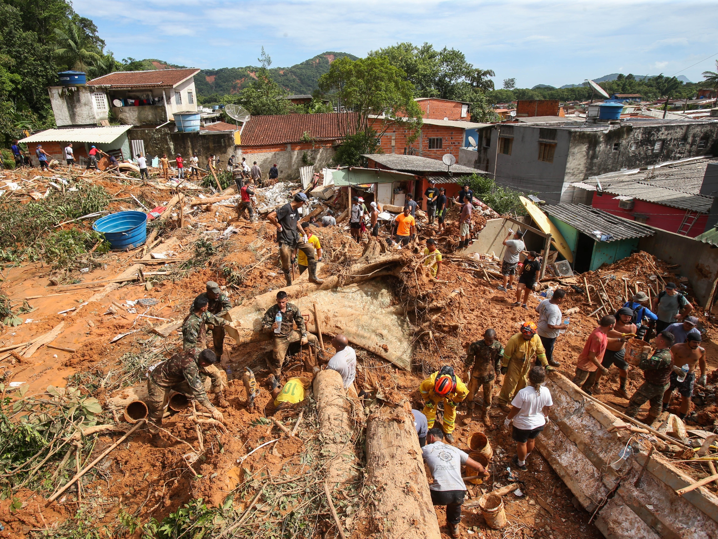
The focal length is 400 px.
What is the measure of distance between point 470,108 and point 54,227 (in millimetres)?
37057

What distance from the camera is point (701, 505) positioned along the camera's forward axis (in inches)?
135

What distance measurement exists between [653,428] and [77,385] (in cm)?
810

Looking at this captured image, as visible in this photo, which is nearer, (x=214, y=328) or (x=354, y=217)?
(x=214, y=328)

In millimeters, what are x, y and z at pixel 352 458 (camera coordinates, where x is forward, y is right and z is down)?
(3936, -62, 1831)

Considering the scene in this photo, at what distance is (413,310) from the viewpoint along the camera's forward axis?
23.1 ft

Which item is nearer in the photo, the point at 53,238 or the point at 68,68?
the point at 53,238

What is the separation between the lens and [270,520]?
10.9 feet

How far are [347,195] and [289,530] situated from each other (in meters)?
13.0

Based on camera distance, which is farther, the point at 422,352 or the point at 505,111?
the point at 505,111

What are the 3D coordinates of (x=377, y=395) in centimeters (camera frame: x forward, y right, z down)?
(461, 21, 143)

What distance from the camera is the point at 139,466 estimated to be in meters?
4.54

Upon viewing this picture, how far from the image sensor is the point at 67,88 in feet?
76.3

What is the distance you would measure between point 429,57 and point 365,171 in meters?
34.7

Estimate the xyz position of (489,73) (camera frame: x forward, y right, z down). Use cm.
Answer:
(4331, 1395, -2097)

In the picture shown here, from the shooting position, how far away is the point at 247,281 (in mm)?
9117

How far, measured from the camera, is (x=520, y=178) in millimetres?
19609

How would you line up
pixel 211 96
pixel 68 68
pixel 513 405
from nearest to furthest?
1. pixel 513 405
2. pixel 68 68
3. pixel 211 96

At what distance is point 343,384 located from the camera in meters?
4.97

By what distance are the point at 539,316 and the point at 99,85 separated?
89.0 ft

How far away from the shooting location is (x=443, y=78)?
42781mm

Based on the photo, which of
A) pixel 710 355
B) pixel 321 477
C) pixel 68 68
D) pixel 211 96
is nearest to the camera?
pixel 321 477

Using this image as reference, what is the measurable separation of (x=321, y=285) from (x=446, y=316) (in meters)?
2.23
